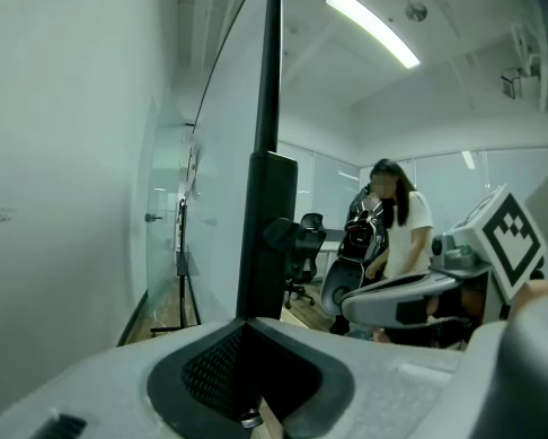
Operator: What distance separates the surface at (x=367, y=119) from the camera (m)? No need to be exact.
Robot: Estimated at 3.2 m.
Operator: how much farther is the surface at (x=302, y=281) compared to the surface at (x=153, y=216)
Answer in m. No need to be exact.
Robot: 0.8 m farther.
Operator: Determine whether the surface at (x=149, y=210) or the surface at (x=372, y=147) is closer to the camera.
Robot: The surface at (x=149, y=210) is closer.
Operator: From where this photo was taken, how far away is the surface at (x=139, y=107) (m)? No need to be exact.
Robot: 1.0 m or so.
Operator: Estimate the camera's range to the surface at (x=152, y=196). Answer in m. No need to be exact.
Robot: Maybe 1.3 m.
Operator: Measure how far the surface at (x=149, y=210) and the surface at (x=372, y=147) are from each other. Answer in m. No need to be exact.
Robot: Just about 3.9 m.
